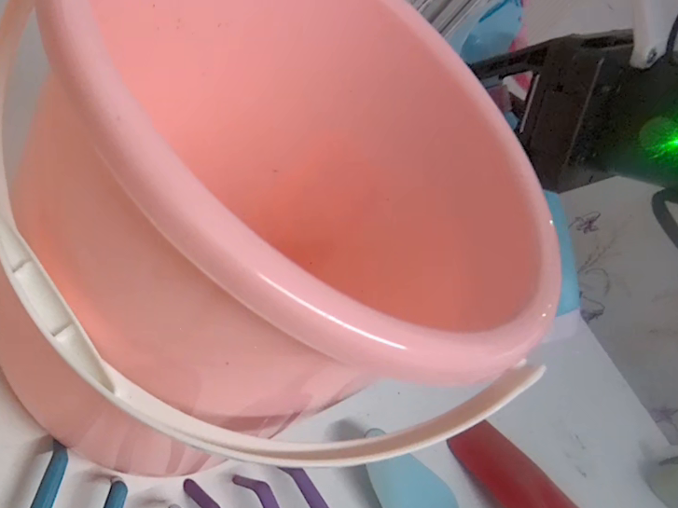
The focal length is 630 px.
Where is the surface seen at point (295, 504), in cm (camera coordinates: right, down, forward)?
(-2.4, 13.6, 36.5)

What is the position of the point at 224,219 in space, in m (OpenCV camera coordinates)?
(-0.029, -0.008, 0.160)

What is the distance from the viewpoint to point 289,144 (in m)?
0.35

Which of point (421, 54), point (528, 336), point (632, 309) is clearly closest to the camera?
point (528, 336)

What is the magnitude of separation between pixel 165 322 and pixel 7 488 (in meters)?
0.13

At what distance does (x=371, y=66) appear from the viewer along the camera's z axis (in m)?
0.33

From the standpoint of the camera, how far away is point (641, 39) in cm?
38.8

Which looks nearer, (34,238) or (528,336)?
(34,238)

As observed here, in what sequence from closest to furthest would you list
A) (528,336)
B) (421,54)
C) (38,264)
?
(38,264) < (528,336) < (421,54)

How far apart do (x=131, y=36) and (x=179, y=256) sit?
145 millimetres

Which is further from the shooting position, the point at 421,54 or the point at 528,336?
the point at 421,54

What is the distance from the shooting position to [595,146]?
0.39 metres

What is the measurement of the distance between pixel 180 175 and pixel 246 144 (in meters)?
0.20

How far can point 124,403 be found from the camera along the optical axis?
0.20 m

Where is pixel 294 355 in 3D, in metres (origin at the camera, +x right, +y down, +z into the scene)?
(-0.014, 0.029, 0.197)

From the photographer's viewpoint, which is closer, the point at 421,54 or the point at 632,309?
the point at 421,54

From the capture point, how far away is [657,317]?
834mm

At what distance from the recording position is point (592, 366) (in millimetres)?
715

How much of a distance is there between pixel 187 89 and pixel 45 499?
0.662ft

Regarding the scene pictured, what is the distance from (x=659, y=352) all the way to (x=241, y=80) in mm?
650

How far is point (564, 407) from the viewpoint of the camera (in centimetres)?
63.7

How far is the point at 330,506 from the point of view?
1.261ft

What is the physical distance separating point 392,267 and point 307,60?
4.02 inches
